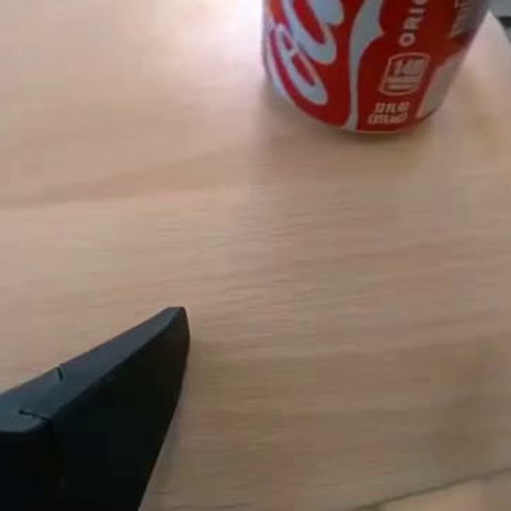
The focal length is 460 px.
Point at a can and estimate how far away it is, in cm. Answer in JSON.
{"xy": [368, 64], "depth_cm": 11.9}
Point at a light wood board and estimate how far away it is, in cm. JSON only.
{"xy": [287, 256], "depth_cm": 12.3}
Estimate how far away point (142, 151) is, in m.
0.132
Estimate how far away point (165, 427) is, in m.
0.094
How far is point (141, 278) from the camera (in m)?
0.115
